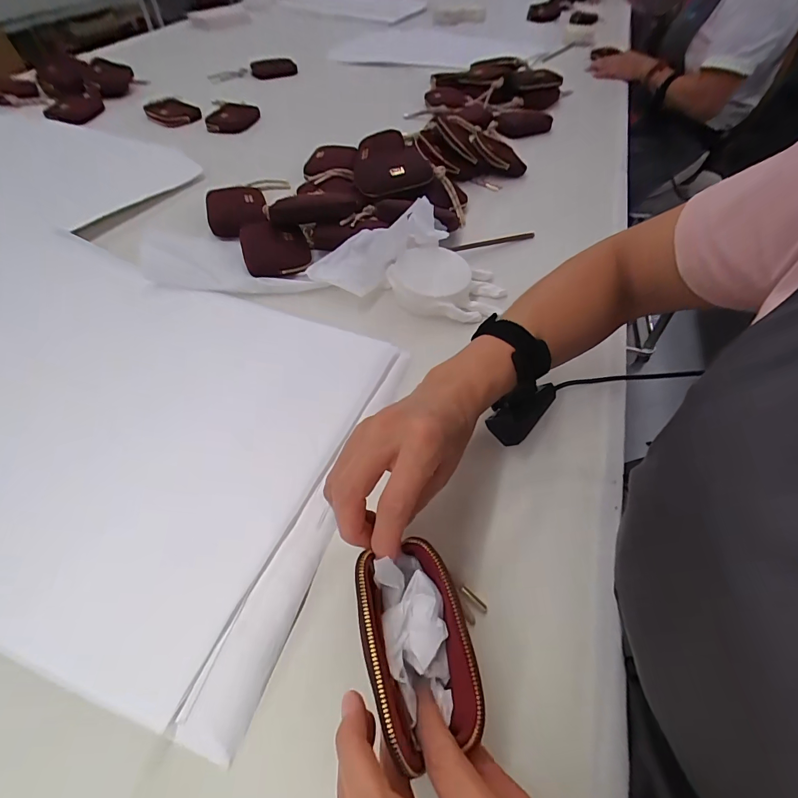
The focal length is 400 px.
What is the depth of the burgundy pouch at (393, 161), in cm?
65.8
